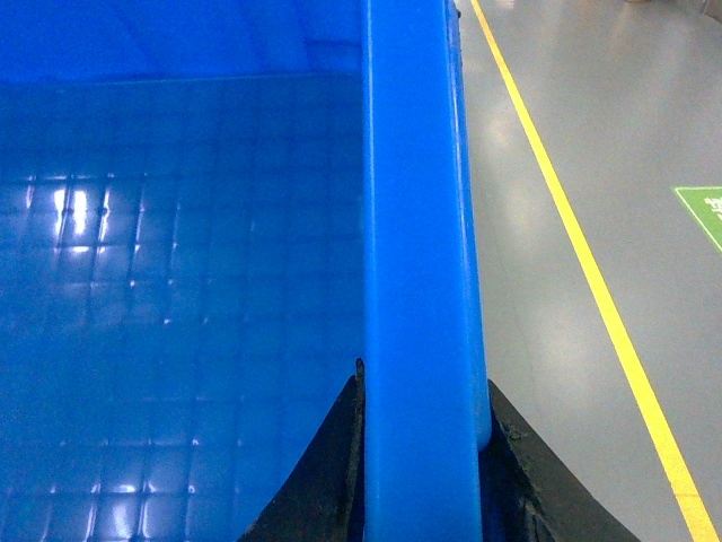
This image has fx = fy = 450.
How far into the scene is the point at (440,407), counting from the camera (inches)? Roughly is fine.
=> About 3 in.
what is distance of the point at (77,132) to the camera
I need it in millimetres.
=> About 276 mm.
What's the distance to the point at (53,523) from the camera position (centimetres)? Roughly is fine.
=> About 22 cm.
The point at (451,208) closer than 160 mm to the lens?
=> Yes.
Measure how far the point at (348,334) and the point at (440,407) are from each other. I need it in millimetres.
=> About 180 mm.
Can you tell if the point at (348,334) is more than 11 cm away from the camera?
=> Yes.
